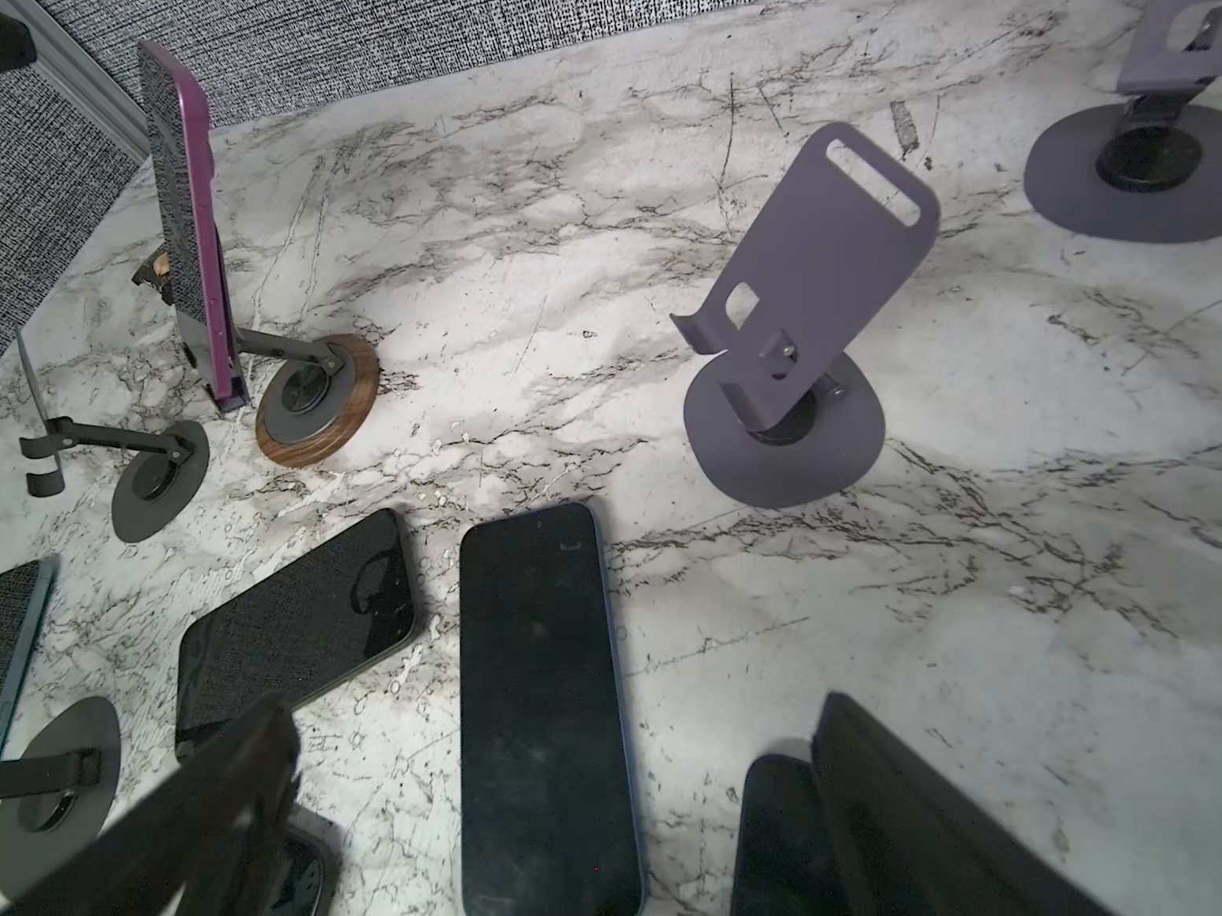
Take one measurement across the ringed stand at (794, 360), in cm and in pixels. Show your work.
True size ~ 13.9 cm
Endpoints: (706, 474), (928, 188)
Size in pixels = sqrt((928 - 706)**2 + (474 - 188)**2) = 362 px
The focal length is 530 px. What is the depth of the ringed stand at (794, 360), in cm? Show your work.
Depth = focal length * true size / size in pixels = 530 * 13.9 / 362 = 20.4 cm
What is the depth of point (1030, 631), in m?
0.187
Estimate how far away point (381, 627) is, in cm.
26.6
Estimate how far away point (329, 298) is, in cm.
42.8
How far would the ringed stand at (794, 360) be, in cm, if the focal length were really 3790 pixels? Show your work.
Depth = focal length * true size / size in pixels = 3790 * 13.9 / 362 = 145.5 cm
